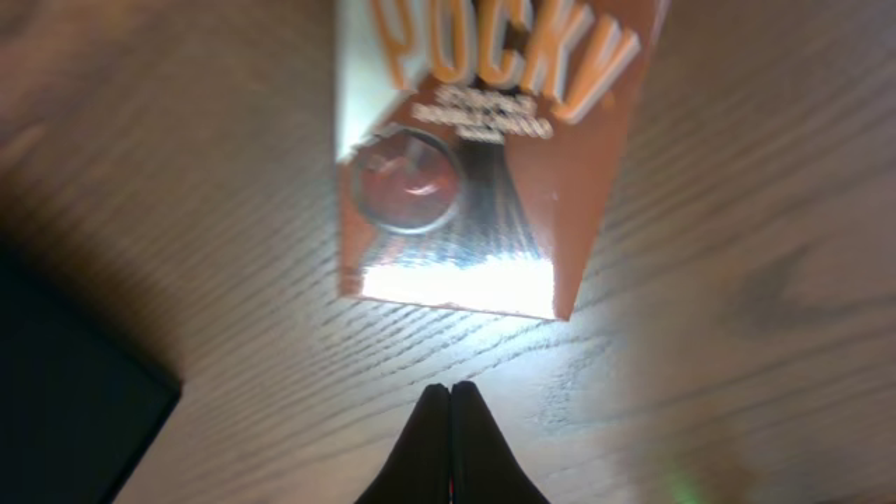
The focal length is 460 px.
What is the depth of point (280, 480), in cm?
22.9
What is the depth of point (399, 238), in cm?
13.5
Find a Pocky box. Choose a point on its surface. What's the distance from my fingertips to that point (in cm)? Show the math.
Where the fingertips would meet: pixel (442, 416), depth ≈ 9.5 cm
Pocky box: pixel (490, 84), depth ≈ 11.2 cm
Forward = object depth - fingertip depth = 11.2 - 9.5 = 1.7 cm
Right of the fingertips ≈ 1.2 cm
Down from the fingertips ≈ -7.5 cm
Straight-line distance = sqrt(forward^2 + right^2 + down^2) = sqrt(1.7^2 + 1.2^2 + (-7.5)^2) = 7.8 cm
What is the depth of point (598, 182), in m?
0.124
